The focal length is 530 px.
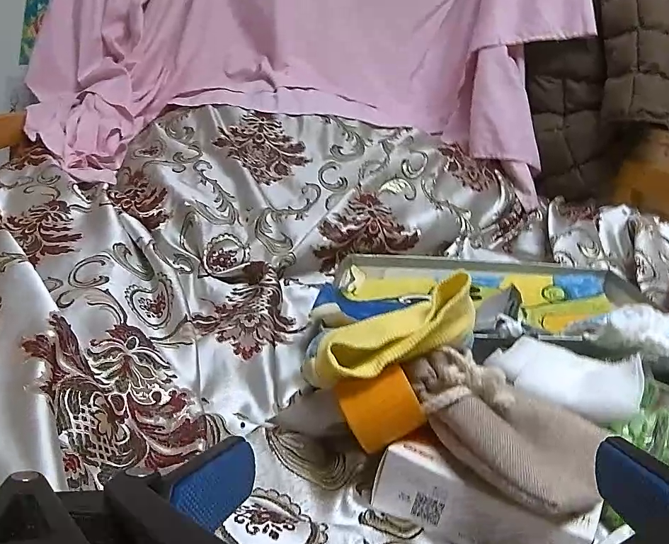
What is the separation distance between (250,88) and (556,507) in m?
0.943

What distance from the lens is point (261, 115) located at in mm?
920

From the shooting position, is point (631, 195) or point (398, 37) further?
point (398, 37)

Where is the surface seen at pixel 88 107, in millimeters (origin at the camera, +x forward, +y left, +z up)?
(960, 508, 335)

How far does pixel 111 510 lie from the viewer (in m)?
0.087

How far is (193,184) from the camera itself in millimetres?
750

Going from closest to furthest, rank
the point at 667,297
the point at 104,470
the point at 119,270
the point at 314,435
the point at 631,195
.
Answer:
1. the point at 104,470
2. the point at 314,435
3. the point at 119,270
4. the point at 667,297
5. the point at 631,195

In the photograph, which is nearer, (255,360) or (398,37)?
(255,360)

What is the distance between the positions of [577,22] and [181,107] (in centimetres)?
78.0

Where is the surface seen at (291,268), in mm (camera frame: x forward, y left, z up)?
(692, 56, 4)

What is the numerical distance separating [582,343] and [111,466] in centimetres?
38.6

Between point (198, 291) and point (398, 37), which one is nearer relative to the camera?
point (198, 291)

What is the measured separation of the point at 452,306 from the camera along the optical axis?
299mm

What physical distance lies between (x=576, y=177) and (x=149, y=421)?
0.898 m

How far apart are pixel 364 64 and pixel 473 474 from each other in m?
1.079

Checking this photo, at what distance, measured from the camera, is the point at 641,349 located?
1.268ft

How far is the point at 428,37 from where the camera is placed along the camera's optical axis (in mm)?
1196

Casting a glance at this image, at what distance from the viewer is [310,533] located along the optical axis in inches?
9.96

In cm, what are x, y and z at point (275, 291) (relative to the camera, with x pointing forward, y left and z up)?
(54.3, 6.1, -1.9)

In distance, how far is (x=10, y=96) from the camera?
113.0cm

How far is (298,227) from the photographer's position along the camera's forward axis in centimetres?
74.7

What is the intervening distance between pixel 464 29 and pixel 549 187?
1.452 ft

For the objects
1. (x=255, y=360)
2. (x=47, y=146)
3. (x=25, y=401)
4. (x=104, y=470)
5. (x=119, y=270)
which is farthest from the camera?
(x=47, y=146)
